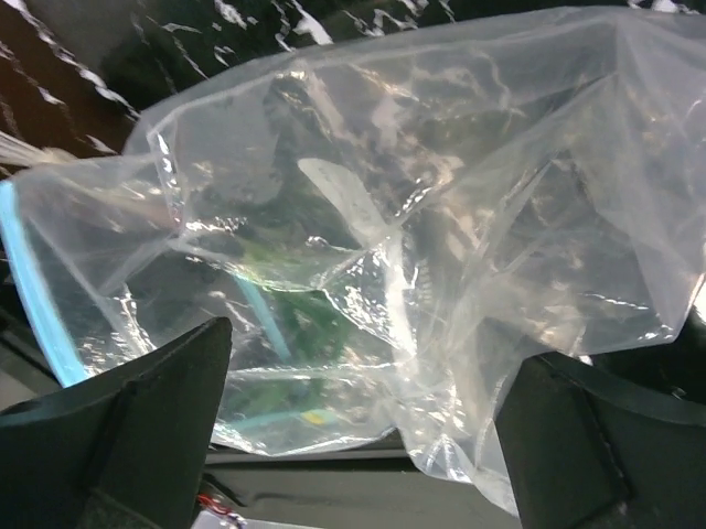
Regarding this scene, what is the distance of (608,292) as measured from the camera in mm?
184

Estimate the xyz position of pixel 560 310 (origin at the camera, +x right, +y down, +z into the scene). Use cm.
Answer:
(9.2, 1.9, 19.4)

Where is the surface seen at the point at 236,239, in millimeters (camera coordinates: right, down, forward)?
(-55, -14, 198)

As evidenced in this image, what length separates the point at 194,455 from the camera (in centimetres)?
11.5

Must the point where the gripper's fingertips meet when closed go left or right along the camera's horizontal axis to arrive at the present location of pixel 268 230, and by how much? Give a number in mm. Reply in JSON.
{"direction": "left", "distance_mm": 39}

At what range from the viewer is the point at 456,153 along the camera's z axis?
0.566ft

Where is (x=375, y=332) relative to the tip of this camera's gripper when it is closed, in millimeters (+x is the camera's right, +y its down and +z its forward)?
(11, 11, 62)

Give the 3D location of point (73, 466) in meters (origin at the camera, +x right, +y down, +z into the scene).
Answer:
(-0.045, 0.031, 0.067)

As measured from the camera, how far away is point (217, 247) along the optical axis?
0.196 meters

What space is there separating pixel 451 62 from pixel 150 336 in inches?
6.48

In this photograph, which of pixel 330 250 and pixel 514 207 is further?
pixel 330 250

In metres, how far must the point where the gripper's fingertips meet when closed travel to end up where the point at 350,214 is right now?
0.062

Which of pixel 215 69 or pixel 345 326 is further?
pixel 345 326

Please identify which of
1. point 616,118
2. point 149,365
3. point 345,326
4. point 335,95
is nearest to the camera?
point 149,365

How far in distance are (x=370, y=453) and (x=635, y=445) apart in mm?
332

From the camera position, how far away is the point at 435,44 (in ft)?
0.489

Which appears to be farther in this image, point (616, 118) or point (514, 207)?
point (514, 207)

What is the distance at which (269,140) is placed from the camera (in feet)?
0.619

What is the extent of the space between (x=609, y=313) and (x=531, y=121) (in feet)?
0.306

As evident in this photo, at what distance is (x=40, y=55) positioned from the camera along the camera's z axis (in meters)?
0.218

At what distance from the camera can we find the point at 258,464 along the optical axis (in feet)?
1.561

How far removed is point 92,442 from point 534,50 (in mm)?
158

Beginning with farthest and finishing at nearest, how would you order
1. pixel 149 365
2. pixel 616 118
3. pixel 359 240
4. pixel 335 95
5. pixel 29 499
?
pixel 359 240 → pixel 335 95 → pixel 616 118 → pixel 149 365 → pixel 29 499

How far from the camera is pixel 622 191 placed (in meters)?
0.157

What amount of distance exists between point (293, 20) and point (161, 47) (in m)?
0.069

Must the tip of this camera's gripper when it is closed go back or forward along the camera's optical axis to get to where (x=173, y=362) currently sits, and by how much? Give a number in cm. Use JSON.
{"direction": "back", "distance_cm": 4.6}

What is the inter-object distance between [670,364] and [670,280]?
5.2 centimetres
